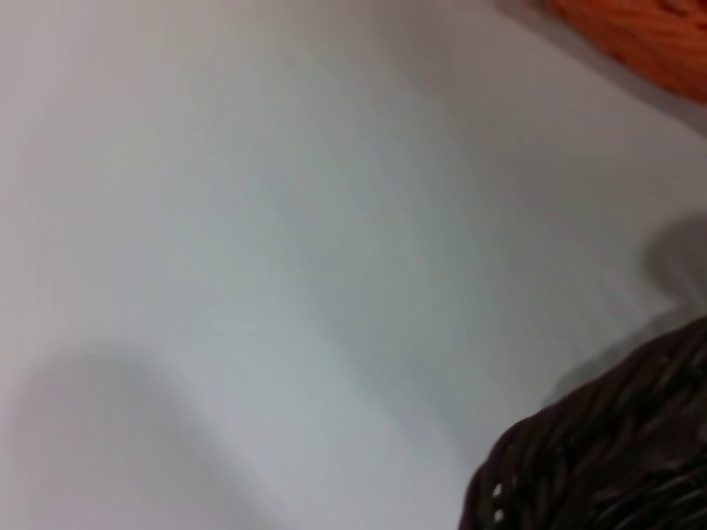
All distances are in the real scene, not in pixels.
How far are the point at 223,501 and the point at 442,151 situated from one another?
155 mm

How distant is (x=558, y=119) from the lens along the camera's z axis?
251 mm

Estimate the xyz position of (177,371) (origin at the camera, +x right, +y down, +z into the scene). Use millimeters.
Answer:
(-70, 40, 256)

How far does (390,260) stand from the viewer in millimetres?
253

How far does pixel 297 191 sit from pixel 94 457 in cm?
12.7

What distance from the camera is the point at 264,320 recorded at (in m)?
0.26

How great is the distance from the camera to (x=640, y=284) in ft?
0.78

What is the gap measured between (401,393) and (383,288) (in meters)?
0.04

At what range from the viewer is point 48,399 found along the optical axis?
26.0 centimetres

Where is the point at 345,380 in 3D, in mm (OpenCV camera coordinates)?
(-6, 42, 248)

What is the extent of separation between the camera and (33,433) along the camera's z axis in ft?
0.85

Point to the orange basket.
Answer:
[646, 38]

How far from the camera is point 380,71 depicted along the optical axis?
26.4 centimetres

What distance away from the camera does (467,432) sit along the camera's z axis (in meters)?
0.24

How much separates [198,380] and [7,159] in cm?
12.4
